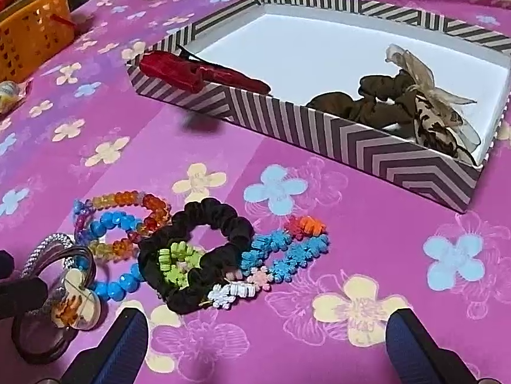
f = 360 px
What are the coordinates, in cm, of the black scrunchie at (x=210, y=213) in a camera-centered frame with axes x forward, y left, z up?
(21.0, 3.0, 0.3)

